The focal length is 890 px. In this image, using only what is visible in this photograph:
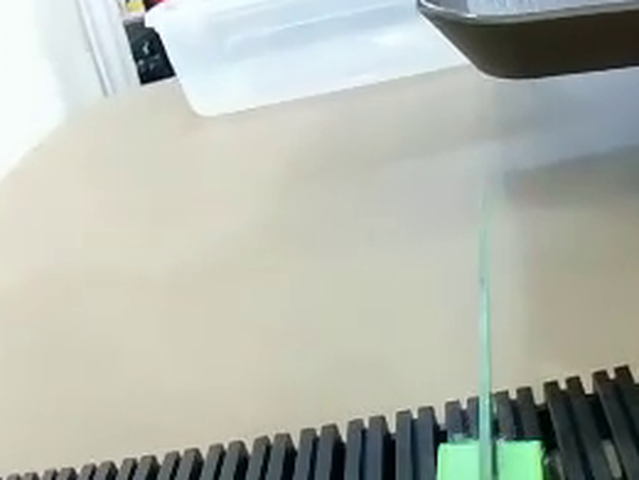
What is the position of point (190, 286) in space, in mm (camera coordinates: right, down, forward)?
(-68, 24, 462)

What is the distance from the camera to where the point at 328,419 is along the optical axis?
12.65 inches

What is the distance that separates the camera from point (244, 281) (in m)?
0.452

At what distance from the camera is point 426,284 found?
39.7cm

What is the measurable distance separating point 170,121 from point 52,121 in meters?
1.281

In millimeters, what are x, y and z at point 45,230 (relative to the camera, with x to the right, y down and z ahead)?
(-198, -7, 618)

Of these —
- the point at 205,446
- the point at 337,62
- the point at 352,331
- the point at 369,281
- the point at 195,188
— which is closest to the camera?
the point at 205,446

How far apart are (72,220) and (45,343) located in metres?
0.195

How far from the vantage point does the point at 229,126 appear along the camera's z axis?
2.414 ft

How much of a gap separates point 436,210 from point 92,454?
22.6 cm

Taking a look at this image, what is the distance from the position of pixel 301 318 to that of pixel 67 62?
178.3 centimetres

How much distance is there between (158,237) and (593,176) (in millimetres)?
262

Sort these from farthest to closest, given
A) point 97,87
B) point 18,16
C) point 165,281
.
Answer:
point 97,87 → point 18,16 → point 165,281

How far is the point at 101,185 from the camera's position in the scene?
0.684 meters

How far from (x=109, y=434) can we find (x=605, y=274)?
0.218 m

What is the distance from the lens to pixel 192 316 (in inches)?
16.88

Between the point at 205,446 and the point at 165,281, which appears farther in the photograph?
the point at 165,281

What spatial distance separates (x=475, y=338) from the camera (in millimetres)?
345

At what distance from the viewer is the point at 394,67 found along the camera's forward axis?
73.7 cm

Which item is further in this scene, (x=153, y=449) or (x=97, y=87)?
(x=97, y=87)

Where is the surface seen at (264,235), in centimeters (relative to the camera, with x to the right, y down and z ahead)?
(-3.2, -0.3, 50.5)

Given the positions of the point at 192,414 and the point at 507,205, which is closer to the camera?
the point at 192,414

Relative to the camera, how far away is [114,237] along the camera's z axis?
0.565 m
